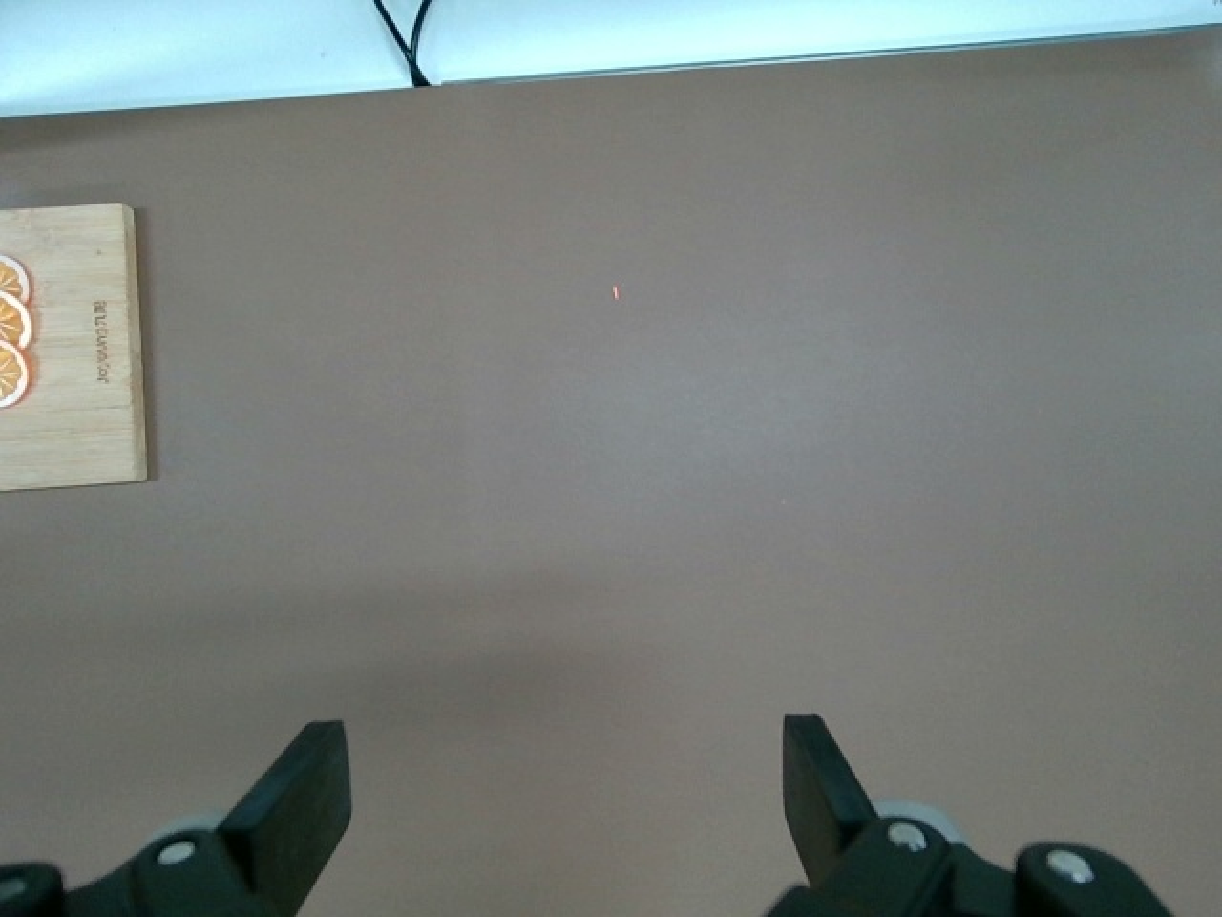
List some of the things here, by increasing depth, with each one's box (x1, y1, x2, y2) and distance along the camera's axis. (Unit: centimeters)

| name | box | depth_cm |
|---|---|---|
| orange slice | [0, 340, 29, 409] | 61.5 |
| orange slice | [0, 292, 32, 350] | 61.6 |
| orange slice | [0, 254, 31, 304] | 61.7 |
| wooden cutting board | [0, 204, 147, 491] | 61.8 |

